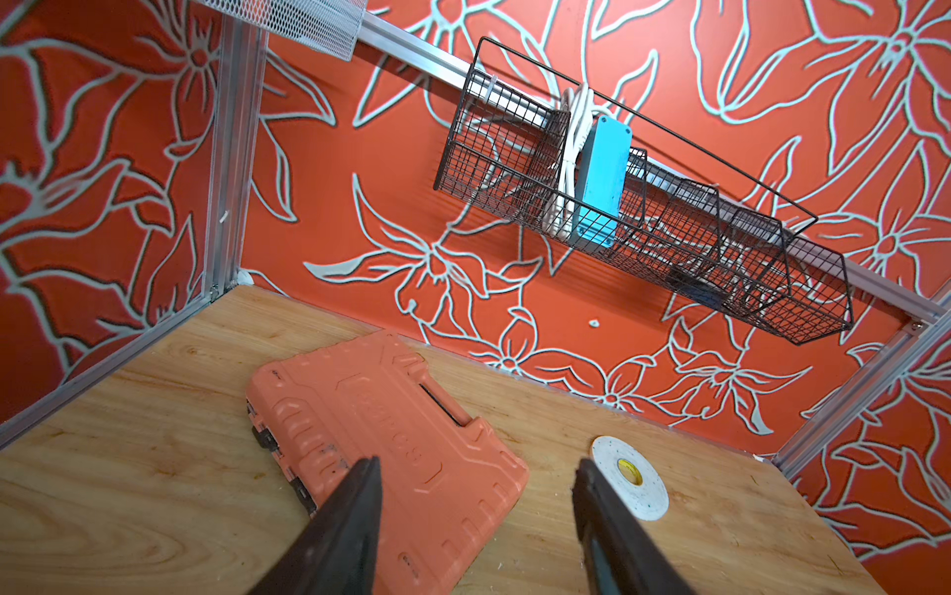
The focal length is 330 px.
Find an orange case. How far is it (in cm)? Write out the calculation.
Location: (348, 401)
Endpoints: (314, 351), (473, 559)
Size in pixels = √((473 − 314)² + (559 − 351)²) = 262 px
Actual size ≈ 26.0 cm
Distance = focal length × actual size ÷ size in pixels = 330 × 26.0 ÷ 262 = 32.7 cm
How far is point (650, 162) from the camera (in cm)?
47.9
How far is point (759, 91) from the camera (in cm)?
47.3
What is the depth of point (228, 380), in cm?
38.2
